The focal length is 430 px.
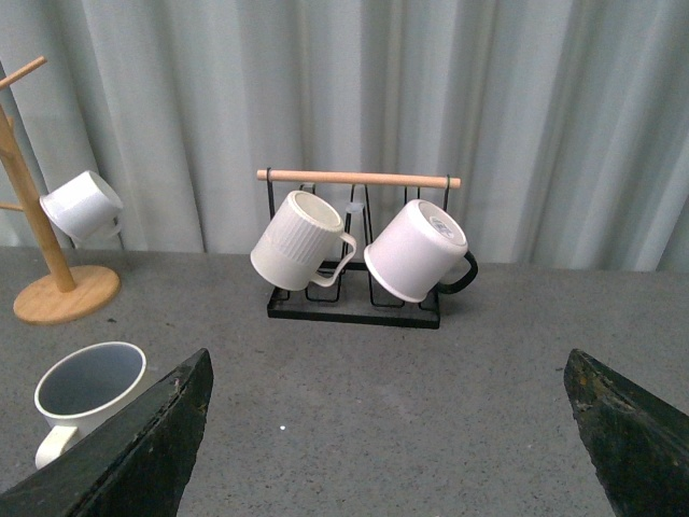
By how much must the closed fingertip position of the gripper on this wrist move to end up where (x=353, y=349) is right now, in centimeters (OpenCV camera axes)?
(0.2, 8.1, 41.6)

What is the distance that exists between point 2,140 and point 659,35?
2.559ft

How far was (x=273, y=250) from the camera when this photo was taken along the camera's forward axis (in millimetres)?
499

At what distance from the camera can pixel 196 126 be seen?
0.625 meters

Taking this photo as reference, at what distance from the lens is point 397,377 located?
47.6cm

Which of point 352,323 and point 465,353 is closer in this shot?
point 465,353

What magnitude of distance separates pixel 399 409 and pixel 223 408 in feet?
0.593

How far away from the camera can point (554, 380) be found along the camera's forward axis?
47.2 centimetres

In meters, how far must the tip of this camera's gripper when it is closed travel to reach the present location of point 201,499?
0.335

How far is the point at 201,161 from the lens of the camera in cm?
65.3

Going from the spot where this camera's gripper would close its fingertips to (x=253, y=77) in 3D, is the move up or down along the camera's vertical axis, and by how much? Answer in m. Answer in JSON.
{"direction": "up", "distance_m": 0.270}

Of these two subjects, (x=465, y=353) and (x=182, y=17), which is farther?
(x=182, y=17)

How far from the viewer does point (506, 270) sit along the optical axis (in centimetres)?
67.9

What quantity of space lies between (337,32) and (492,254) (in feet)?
1.352

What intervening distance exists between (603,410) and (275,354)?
1.476ft

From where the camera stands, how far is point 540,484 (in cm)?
36.8

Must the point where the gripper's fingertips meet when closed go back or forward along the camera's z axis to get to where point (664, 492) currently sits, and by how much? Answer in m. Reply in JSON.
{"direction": "back", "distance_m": 0.029}

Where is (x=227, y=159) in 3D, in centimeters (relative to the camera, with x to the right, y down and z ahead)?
(-17.6, -15.5, 63.9)

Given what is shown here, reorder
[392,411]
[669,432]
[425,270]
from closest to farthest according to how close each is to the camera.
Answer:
1. [669,432]
2. [392,411]
3. [425,270]

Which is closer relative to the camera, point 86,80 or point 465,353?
point 465,353

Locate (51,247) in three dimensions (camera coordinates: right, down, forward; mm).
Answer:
(-392, -22, 566)

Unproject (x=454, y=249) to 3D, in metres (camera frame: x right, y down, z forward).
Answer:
(0.118, -0.016, 0.462)

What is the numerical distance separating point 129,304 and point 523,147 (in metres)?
0.597

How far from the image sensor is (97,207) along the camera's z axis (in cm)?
54.1

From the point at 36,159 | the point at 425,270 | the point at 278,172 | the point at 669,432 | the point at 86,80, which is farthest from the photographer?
the point at 36,159

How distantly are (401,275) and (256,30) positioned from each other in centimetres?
35.8

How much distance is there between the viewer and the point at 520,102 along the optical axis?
583 millimetres
